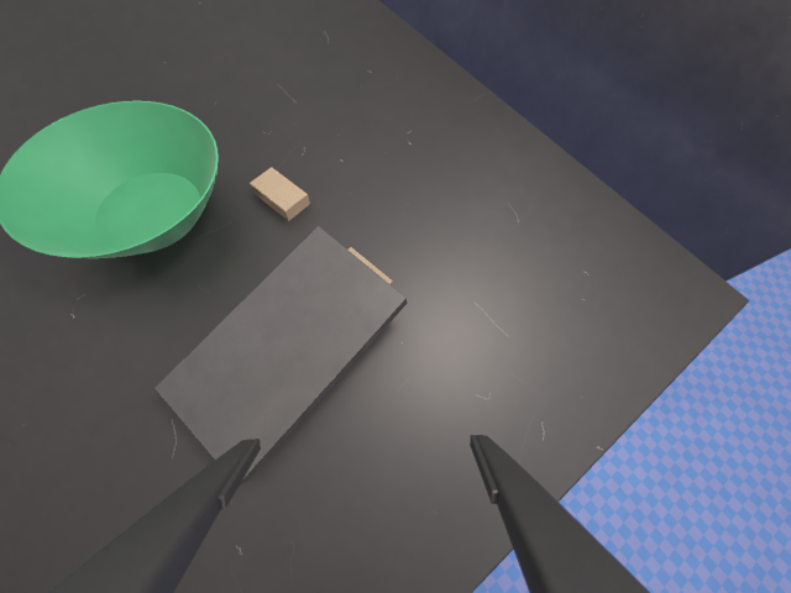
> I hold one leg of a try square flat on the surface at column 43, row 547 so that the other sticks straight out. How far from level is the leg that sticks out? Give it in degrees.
90 degrees
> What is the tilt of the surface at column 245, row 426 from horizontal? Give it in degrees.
10 degrees
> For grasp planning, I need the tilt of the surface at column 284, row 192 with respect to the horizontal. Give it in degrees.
0 degrees
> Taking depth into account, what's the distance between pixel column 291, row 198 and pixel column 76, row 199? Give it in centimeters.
21.7 centimeters
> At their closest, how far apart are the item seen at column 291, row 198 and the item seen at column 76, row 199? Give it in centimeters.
3.5 centimeters
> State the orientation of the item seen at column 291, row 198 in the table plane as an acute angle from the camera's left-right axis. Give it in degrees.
40 degrees
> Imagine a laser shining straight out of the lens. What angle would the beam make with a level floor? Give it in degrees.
65 degrees
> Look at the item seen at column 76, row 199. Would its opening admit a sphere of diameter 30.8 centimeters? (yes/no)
no
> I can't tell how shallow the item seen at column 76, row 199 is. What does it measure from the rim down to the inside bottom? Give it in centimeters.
5.8 centimeters
